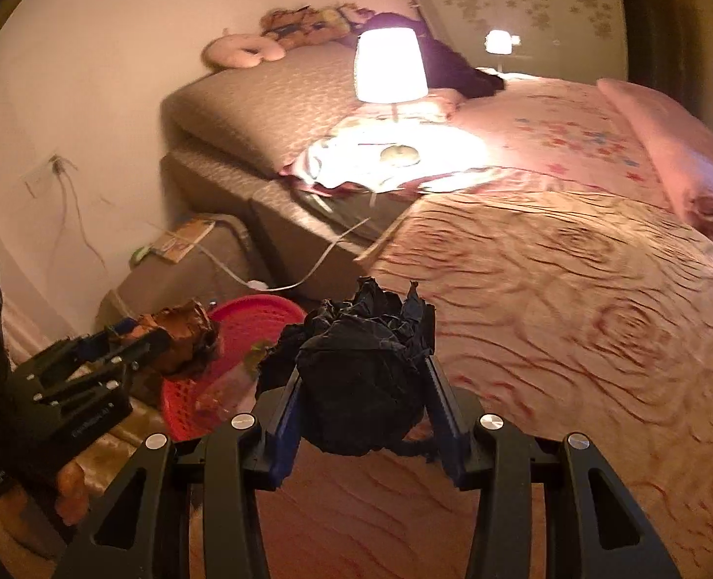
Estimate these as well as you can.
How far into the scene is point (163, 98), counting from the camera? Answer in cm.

77.4 centimetres

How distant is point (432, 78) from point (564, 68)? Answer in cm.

236.0 centimetres

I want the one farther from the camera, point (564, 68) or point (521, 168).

point (564, 68)

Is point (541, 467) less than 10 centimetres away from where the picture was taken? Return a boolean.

true

